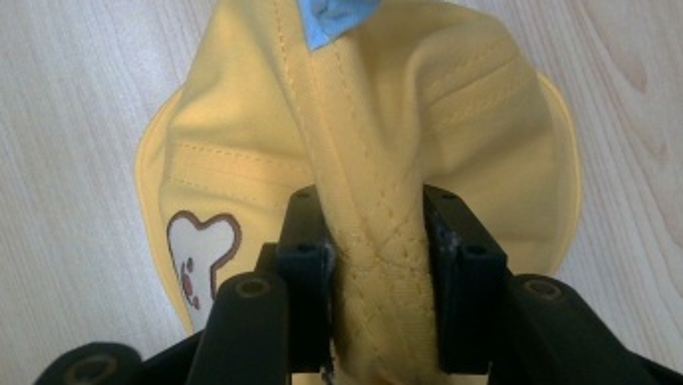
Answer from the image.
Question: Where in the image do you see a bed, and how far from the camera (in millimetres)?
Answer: I can't spot any bed.

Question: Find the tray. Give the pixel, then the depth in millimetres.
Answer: I can't find the tray in this picture.

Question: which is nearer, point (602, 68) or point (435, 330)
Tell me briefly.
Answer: Point (435, 330), I think.

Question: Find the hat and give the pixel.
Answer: (376, 253)

